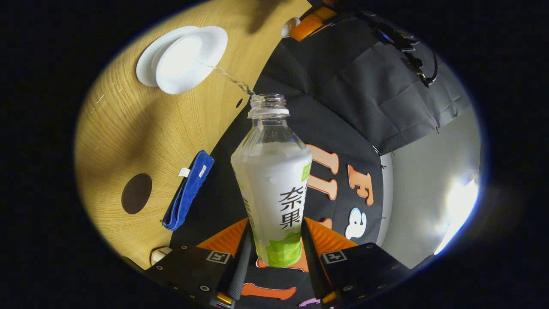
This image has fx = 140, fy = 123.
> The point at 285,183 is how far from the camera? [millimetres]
Around 74 mm.
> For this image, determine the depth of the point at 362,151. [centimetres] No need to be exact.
Around 97 cm.
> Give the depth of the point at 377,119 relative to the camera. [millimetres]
Around 868 mm.
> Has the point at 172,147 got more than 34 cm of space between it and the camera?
No.
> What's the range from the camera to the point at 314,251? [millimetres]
Around 71 mm.
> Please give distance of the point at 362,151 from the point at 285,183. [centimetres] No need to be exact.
Around 114 cm.
